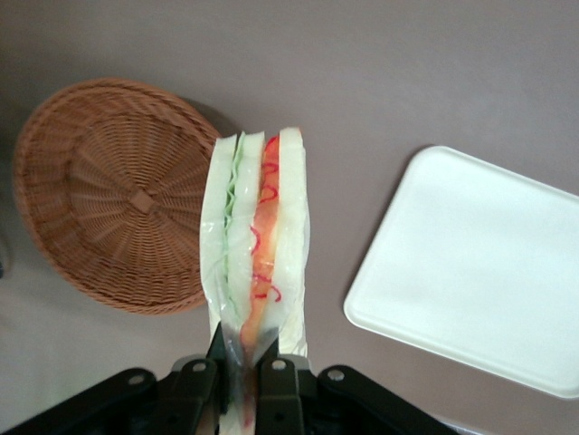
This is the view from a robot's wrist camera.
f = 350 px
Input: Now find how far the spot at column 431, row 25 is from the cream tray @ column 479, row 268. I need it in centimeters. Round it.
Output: 30 centimeters
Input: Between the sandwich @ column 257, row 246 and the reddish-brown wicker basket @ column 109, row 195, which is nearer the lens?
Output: the sandwich
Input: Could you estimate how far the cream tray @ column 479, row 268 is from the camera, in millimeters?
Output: 460 millimeters
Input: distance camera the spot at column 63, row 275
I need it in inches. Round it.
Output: 18 inches
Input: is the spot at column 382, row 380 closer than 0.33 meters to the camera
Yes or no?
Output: no
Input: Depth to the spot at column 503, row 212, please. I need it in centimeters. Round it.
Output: 43 centimeters
